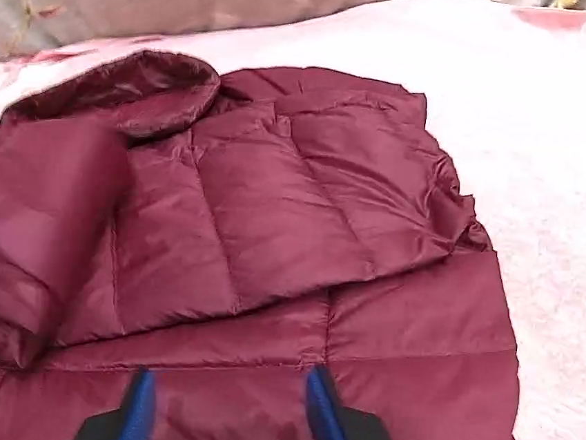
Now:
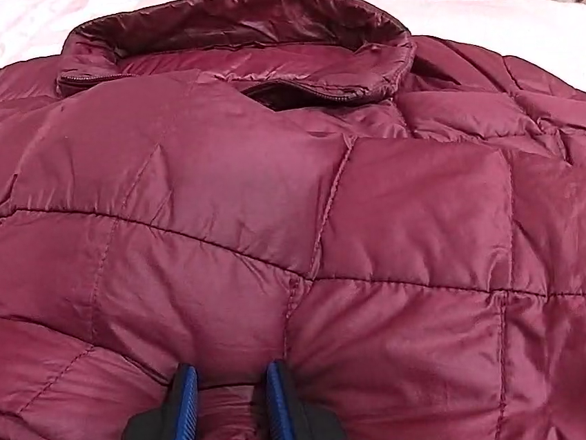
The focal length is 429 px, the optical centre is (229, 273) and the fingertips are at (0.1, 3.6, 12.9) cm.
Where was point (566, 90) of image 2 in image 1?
[349, 82]
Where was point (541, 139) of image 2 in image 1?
[273, 129]
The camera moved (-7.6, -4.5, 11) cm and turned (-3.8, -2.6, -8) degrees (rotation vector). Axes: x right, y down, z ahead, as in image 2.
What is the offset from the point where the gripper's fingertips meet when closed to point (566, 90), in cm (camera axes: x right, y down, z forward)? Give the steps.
In image 1: (349, 82)
Lens distortion: too large to triangulate
Estimated depth: about 18.3 cm
Right of the camera: about 20.7 cm
Down from the camera: about -11.2 cm
Offset = (right, down, depth) - fingertips = (20.7, -11.2, 18.3) - (0.1, 3.6, 12.9) = (20.6, -14.8, 5.4) cm
Between the fingers? no
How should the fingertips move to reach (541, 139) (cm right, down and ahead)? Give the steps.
In image 1: (273, 129)
Lens distortion: too large to triangulate
Estimated depth: about 14.0 cm
Right of the camera: about 13.3 cm
Down from the camera: about -5.7 cm
Offset = (right, down, depth) - fingertips = (13.3, -5.7, 14.0) - (0.1, 3.6, 12.9) = (13.2, -9.3, 1.1) cm
Between the fingers? no
